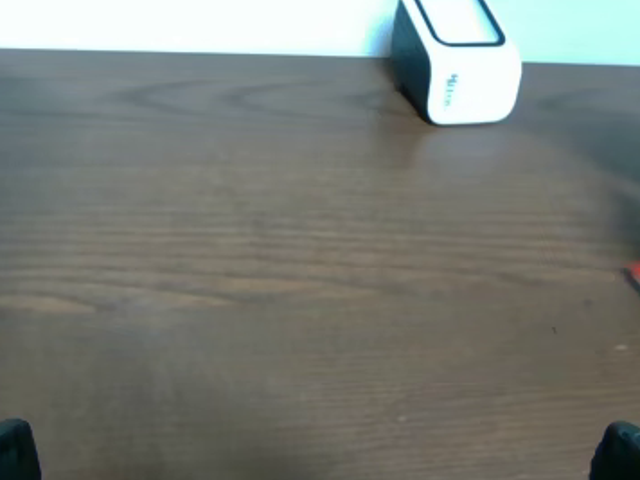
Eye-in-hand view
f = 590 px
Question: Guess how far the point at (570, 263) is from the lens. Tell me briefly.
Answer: Along the camera's viewing axis, the point at (570, 263) is 38.8 centimeters out.

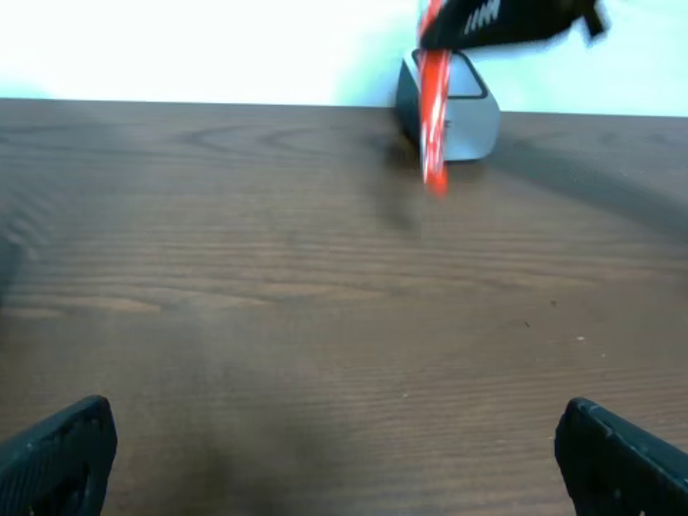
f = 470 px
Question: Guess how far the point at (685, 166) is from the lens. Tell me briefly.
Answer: Along the camera's viewing axis, the point at (685, 166) is 58.9 centimeters out.

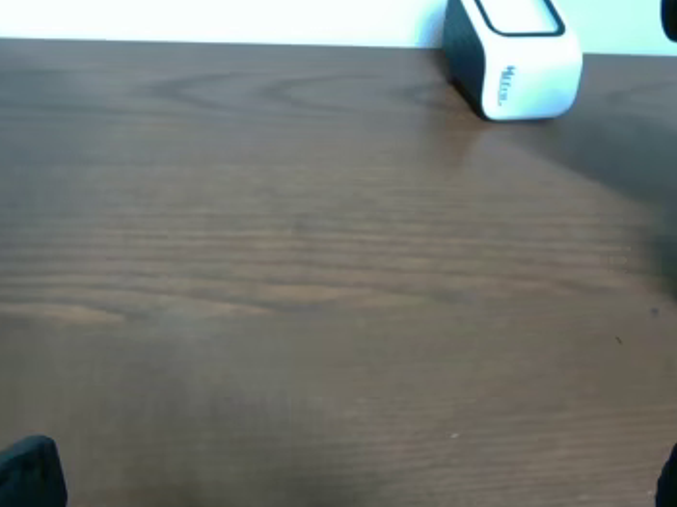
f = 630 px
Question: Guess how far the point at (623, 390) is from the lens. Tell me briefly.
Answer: Along the camera's viewing axis, the point at (623, 390) is 30.6 centimeters out.

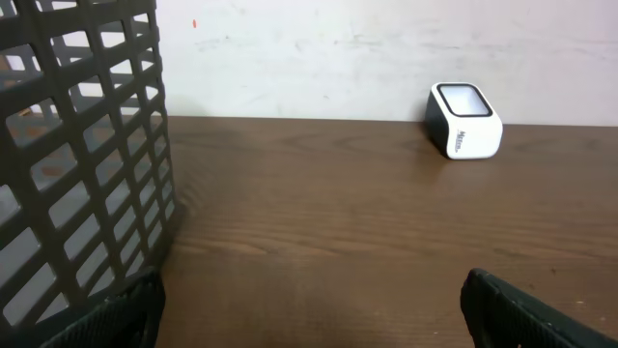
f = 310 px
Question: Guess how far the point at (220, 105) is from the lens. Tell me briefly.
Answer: Along the camera's viewing axis, the point at (220, 105) is 61.2 centimeters out.

